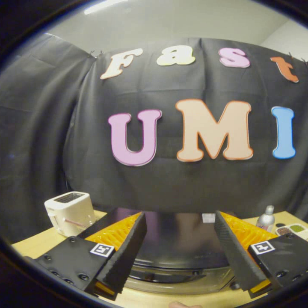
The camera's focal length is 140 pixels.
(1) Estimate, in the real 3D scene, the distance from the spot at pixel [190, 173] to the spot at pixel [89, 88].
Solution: 35.3 inches.
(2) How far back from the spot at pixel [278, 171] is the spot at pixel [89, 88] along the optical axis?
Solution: 12.5 inches.
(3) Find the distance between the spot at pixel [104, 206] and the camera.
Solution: 29.2 inches.
